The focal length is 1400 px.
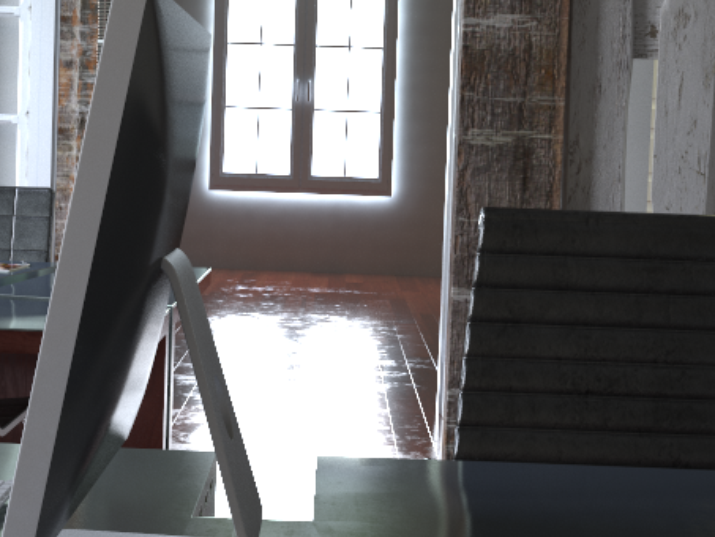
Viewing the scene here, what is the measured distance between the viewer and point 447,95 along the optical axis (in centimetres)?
1209

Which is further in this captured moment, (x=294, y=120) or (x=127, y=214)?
(x=294, y=120)

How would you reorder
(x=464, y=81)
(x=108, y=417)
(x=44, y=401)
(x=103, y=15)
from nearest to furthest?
(x=44, y=401) < (x=108, y=417) < (x=464, y=81) < (x=103, y=15)

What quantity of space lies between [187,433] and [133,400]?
4.12 m

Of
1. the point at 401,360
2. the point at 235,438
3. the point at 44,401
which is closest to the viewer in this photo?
the point at 44,401

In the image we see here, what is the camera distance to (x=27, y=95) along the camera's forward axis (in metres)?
5.54

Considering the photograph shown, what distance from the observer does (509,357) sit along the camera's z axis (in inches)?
81.8

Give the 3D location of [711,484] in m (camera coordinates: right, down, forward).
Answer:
(0.41, 0.25, 1.63)

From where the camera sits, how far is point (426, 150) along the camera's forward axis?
12.1m

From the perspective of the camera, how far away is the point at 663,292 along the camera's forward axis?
6.88 ft

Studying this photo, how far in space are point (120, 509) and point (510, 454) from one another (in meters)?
0.77

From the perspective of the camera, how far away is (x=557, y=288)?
2.09 metres

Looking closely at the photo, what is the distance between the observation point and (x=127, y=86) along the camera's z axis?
0.93 metres

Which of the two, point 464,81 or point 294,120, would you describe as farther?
point 294,120

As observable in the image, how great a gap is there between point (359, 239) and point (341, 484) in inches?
419

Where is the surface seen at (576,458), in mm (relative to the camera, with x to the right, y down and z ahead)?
(316, 274, 2037)

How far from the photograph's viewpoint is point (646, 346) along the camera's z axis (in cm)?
208

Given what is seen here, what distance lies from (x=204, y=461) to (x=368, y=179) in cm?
1045

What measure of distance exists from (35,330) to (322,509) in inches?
75.1

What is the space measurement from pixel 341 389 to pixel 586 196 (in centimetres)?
405

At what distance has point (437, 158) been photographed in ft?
39.8

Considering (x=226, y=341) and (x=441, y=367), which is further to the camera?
(x=226, y=341)

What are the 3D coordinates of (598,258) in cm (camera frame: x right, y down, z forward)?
(36, -2, 210)
